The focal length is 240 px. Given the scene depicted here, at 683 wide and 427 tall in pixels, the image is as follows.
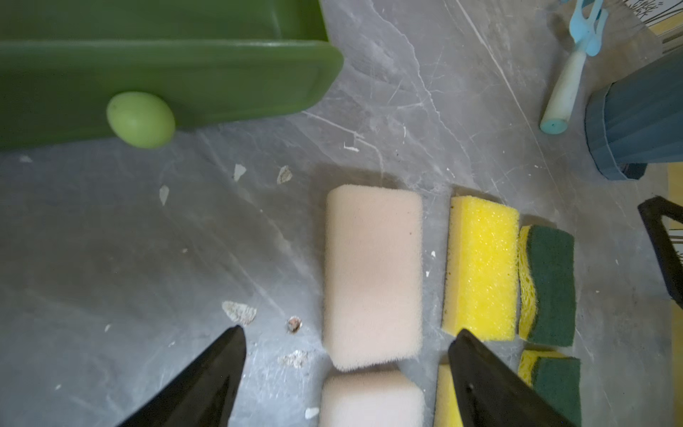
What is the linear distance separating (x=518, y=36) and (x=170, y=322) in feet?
1.418

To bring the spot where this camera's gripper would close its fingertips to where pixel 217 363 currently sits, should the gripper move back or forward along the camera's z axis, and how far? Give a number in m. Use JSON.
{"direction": "back", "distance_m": 0.019}

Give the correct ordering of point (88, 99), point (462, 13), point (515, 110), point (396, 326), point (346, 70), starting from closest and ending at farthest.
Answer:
point (88, 99)
point (396, 326)
point (346, 70)
point (462, 13)
point (515, 110)

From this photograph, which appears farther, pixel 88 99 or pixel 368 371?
pixel 368 371

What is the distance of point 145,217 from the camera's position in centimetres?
13.8

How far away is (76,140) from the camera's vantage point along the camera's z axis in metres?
0.126

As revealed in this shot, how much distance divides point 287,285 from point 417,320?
0.098m

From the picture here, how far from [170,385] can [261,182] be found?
117mm

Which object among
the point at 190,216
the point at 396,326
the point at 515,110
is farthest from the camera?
the point at 515,110

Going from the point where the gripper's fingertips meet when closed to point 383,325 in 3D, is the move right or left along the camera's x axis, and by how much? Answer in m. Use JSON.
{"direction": "right", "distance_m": 0.028}

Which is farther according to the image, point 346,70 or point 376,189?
point 346,70

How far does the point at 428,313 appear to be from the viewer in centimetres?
21.2

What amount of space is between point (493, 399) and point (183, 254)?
0.161 meters

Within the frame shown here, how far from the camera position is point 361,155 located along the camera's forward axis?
0.196m

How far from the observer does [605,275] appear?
32.9cm

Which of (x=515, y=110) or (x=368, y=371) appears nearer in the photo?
(x=368, y=371)

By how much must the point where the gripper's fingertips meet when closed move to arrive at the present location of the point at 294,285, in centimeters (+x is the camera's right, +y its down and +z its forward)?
(-3.5, 0.2, 7.4)

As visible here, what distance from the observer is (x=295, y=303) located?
0.168 meters

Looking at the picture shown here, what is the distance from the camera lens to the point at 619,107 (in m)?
0.307

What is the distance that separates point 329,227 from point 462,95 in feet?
0.641

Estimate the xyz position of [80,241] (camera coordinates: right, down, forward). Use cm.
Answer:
(-14.0, 1.7, 12.7)

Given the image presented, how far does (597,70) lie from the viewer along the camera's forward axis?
36.1cm

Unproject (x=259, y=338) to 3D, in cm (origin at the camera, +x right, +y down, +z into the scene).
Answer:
(-5.5, 8.2, 15.7)

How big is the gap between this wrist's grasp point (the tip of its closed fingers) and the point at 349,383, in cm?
10.3

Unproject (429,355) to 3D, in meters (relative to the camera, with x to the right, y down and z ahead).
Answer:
(0.076, 0.122, 0.209)

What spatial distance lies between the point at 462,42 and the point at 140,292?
1.106ft

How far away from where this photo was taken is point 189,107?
12.8cm
